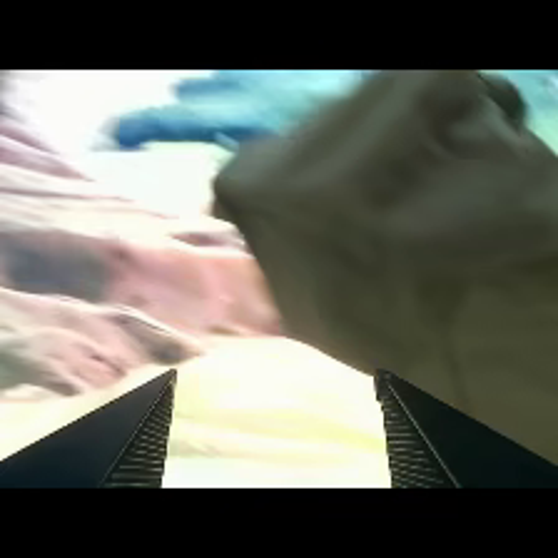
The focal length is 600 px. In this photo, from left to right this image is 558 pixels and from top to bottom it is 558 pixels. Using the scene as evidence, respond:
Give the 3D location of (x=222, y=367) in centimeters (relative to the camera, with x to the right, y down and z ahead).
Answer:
(-2.6, 5.4, 41.0)

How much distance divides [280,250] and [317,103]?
0.548 feet

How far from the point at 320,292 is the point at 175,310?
0.185 meters

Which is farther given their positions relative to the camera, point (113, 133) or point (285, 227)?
point (113, 133)

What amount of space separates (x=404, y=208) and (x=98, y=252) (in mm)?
260

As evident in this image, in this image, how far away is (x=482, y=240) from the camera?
0.228 m

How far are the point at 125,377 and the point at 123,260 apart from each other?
0.084m

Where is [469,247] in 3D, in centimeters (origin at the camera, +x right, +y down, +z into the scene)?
(8.0, -1.6, 23.1)

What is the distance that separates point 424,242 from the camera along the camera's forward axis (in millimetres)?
233

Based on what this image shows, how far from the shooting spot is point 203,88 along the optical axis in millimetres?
405

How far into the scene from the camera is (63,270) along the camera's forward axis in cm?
43.5

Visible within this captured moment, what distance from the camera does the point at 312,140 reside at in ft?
0.811

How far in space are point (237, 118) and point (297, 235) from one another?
0.587 feet

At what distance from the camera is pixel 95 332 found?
1.419 ft

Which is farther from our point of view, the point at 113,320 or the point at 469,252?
the point at 113,320

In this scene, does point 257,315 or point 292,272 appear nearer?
point 292,272

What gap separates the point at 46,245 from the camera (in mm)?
437

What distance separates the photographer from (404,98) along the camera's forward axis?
0.766 feet

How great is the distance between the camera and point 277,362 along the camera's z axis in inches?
15.76

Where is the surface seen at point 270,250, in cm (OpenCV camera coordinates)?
(0.4, -1.7, 25.9)

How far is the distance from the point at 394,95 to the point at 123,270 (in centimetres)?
25.1
